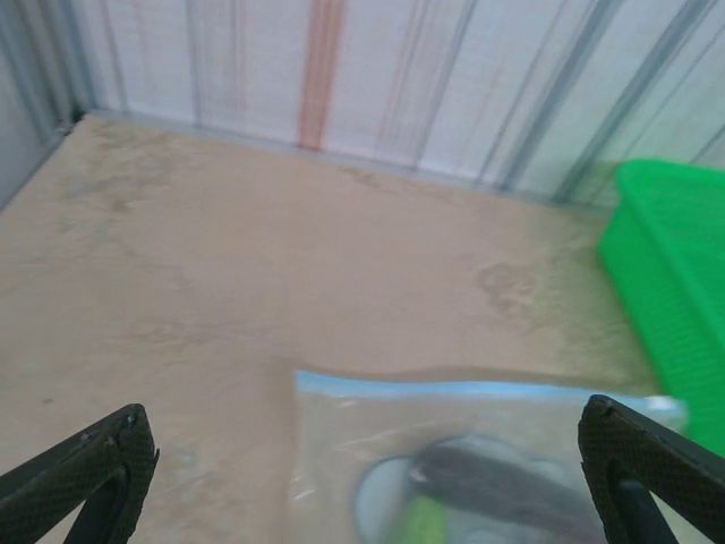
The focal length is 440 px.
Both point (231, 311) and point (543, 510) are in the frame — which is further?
point (231, 311)

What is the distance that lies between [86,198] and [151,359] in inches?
7.57

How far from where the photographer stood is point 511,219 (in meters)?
0.53

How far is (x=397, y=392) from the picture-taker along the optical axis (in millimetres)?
352

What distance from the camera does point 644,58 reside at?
0.46m

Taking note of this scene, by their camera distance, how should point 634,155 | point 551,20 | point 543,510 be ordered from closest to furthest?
point 543,510
point 551,20
point 634,155

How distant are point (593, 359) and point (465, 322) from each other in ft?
0.42

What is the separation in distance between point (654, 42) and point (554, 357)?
340 millimetres

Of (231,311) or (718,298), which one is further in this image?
(718,298)

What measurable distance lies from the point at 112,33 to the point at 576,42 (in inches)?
19.39

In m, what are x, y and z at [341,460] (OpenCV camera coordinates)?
(-0.012, 0.136, 0.312)

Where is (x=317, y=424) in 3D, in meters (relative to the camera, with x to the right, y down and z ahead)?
(-0.030, 0.114, 0.325)

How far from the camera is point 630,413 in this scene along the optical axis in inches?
3.13

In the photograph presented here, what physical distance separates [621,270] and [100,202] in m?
0.53

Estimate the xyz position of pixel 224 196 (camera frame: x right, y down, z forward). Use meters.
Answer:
(-0.138, -0.075, 0.458)

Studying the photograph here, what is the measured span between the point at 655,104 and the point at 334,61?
36.6 centimetres

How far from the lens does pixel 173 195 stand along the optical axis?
44.5cm

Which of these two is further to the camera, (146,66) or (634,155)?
(634,155)

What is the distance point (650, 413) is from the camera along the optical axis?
14.15 inches

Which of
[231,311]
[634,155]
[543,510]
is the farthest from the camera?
[634,155]

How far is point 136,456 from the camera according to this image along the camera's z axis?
0.293ft

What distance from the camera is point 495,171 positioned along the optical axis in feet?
1.89

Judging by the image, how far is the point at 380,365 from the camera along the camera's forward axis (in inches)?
14.44
